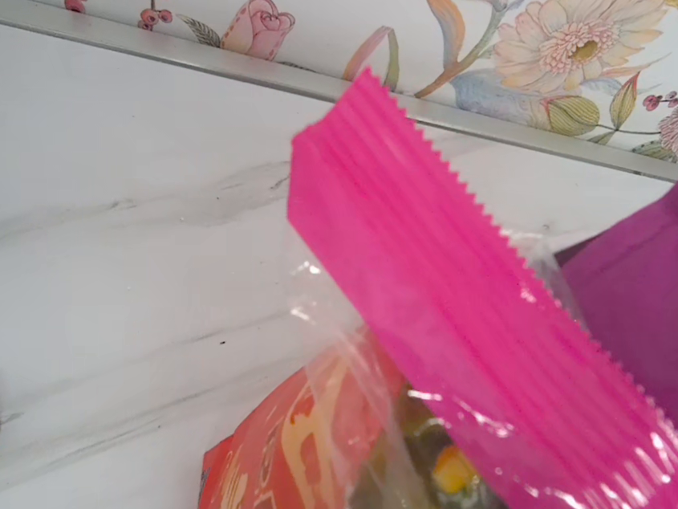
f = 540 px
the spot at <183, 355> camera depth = 13.4 inches
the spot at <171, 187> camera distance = 15.2 inches
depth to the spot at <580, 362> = 3.1 inches
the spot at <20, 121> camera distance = 14.8 inches
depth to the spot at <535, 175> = 19.1 inches
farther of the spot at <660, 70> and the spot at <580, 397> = the spot at <660, 70>
